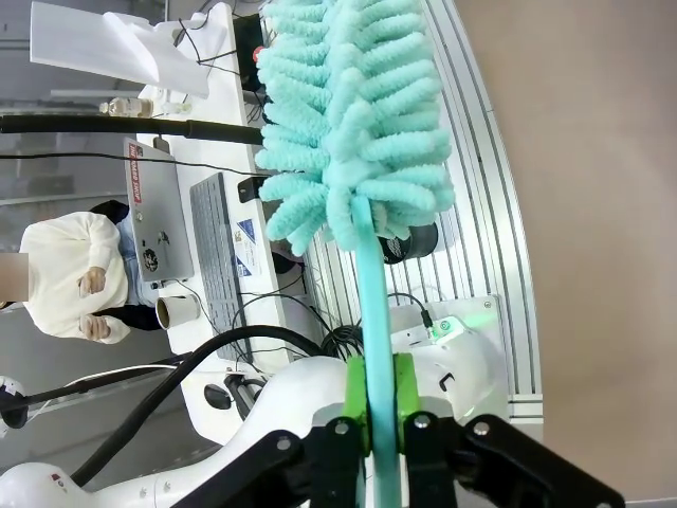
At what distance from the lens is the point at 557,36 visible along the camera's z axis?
324 mm

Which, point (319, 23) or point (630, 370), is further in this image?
point (630, 370)

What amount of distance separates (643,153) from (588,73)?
10.5cm

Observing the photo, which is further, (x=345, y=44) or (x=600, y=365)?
(x=600, y=365)

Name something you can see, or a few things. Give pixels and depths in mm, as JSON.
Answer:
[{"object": "flat handle", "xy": [372, 297], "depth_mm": 121}]

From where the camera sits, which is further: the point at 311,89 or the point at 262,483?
the point at 311,89

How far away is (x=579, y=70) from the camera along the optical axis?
0.319m

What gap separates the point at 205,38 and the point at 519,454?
1.012 metres

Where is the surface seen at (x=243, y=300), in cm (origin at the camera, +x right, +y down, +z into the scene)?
(-18.4, 7.4, 79.4)

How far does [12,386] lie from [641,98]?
4.487 feet

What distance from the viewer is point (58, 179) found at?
2057 millimetres

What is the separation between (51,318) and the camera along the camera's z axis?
1231 millimetres

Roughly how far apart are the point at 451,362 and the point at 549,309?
0.475 ft

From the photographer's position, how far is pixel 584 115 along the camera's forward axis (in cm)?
32.9

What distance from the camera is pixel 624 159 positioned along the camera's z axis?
0.307 metres

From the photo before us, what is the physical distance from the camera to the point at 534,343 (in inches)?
20.27

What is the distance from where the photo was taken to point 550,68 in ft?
1.119

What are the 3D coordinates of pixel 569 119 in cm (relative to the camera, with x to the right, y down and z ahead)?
(26.0, -15.9, 34.2)
